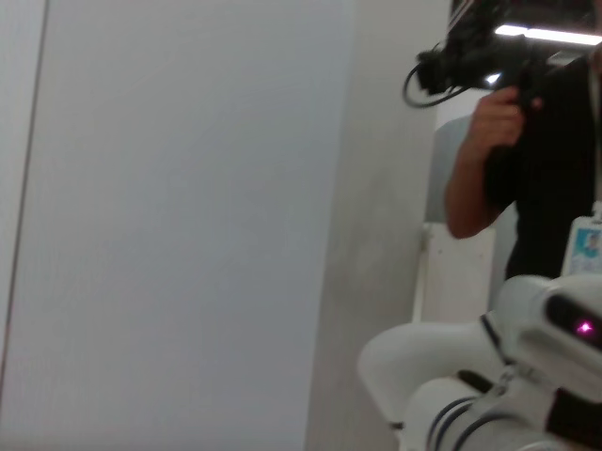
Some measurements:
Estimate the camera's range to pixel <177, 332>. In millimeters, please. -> It's about 708 mm away.
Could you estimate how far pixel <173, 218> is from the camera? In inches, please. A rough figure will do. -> Looks like 28 in.
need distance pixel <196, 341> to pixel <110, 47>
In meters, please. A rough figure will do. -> About 0.37 m, straight-line.
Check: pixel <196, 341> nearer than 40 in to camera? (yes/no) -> yes
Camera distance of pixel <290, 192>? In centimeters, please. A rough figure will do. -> Close to 71 cm.
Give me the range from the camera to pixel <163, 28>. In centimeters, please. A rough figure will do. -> About 69 cm.
